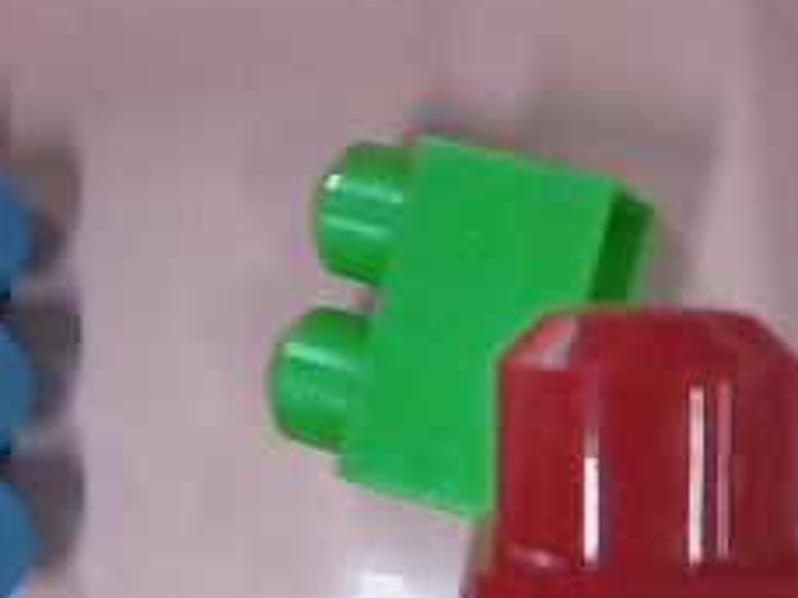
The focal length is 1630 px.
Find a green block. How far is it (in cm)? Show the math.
Position in the image: (470, 239)
Opposite edges: (408, 495), (497, 153)
Size in the image = sqrt((497 - 408)^2 + (495 - 153)^2) = 353 px
True size ≈ 6.2 cm
Distance from the camera = focal length * true size / size in the image = 1630 * 6.2 / 353 = 28.6 cm
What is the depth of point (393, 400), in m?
0.286
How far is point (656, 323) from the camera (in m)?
0.140
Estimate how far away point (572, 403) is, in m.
0.136
